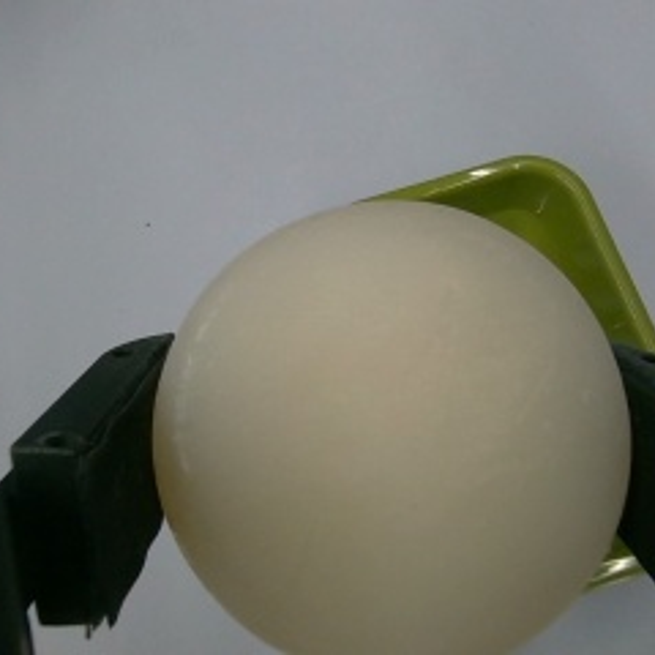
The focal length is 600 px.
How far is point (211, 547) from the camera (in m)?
0.077
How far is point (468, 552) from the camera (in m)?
0.072
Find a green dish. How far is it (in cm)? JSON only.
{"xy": [522, 192], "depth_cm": 20.2}
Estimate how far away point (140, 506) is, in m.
0.079
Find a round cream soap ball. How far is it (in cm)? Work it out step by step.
Position in the image: (394, 413)
Edge pixels: (156, 428), (626, 428)
Size in the image = 626 - 156 = 470 px
Real size ≈ 6.3 cm
Distance from the camera = focal length * real size / size in the image = 600 * 6.3 / 470 = 8.0 cm
